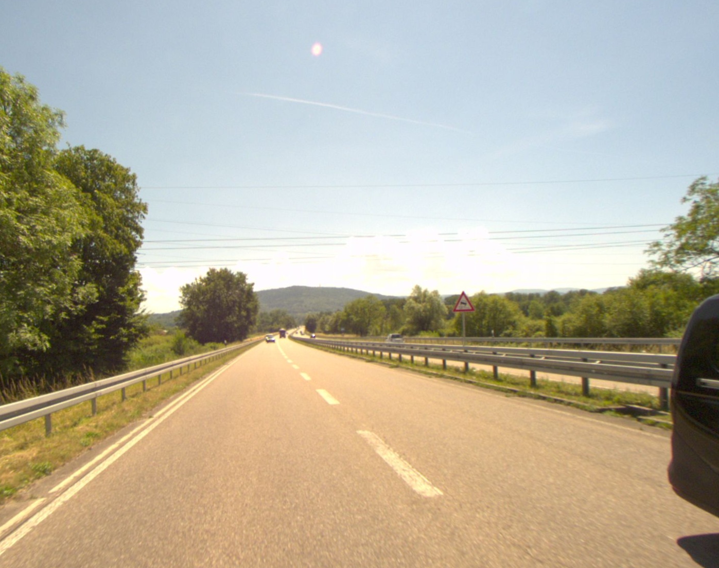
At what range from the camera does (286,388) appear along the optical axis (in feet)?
47.2

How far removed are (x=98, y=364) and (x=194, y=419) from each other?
10522mm

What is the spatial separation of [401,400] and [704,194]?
3166cm

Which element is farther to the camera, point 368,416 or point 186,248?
point 186,248

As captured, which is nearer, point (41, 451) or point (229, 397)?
point (41, 451)

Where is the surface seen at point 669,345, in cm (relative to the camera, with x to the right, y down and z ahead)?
(215, 48, 390)

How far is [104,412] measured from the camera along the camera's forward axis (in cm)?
892

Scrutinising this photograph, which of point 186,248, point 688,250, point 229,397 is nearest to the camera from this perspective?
point 229,397

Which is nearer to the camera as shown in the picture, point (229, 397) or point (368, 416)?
point (368, 416)

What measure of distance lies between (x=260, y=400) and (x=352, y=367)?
11735 millimetres

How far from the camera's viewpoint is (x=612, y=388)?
4.21 m

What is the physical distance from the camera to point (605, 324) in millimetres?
4667

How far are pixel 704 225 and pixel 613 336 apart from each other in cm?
3272

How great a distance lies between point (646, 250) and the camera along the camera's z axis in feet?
122

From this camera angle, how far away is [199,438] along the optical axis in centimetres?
716

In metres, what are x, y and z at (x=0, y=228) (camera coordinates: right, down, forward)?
(-7.68, -1.27, 8.87)

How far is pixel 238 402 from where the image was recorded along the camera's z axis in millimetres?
11241

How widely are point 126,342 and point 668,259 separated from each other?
1310 inches

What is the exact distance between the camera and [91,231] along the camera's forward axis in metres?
15.5

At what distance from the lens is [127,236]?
18.9m

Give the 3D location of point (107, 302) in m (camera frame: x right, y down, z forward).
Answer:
(-10.34, 0.64, 17.53)

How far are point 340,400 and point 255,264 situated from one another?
36.3 m

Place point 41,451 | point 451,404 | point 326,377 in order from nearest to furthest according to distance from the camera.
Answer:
1. point 41,451
2. point 451,404
3. point 326,377
